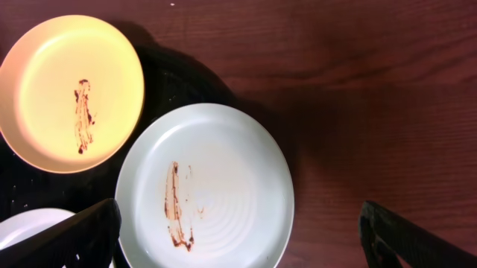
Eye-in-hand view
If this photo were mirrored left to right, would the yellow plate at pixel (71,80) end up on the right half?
yes

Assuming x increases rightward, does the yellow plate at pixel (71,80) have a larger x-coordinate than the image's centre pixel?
no

